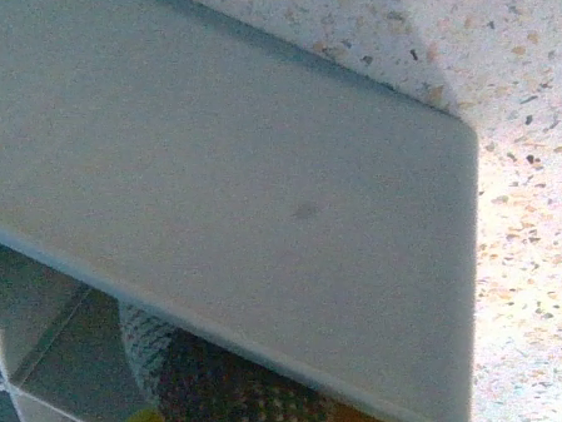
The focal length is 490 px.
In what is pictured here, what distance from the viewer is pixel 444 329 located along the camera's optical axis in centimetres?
7.7

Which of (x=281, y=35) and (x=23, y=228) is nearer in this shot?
(x=23, y=228)

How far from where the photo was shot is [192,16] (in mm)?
111

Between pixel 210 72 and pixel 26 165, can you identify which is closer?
pixel 26 165

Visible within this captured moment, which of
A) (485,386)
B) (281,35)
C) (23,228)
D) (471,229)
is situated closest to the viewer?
(23,228)

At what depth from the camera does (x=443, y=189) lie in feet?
0.325

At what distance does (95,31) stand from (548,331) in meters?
0.151

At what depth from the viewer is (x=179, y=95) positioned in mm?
92

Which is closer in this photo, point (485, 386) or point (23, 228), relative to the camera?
point (23, 228)

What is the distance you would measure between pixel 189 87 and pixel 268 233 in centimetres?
3.5

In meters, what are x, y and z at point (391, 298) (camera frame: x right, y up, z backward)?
(0.018, -0.014, -0.078)

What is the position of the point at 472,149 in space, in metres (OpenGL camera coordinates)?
(0.042, 0.013, -0.112)

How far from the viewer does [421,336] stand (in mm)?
75

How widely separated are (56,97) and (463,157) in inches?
3.22

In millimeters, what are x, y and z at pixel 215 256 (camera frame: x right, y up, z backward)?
(-10, -7, -75)

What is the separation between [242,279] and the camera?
74 mm

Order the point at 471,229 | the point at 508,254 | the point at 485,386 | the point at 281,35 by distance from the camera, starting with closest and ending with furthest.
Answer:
the point at 471,229, the point at 281,35, the point at 508,254, the point at 485,386

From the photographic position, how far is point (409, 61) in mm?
113

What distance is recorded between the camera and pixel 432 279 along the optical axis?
0.271 ft

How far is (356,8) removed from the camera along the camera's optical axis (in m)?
0.108

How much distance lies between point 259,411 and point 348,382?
0.013 m

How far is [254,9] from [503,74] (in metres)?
0.056
